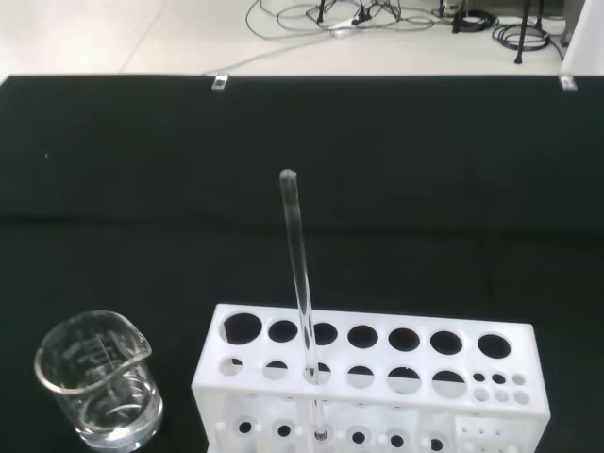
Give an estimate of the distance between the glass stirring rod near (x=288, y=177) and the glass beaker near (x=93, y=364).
Roughly 261 mm.

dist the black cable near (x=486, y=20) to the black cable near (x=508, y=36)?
Roughly 175 mm.

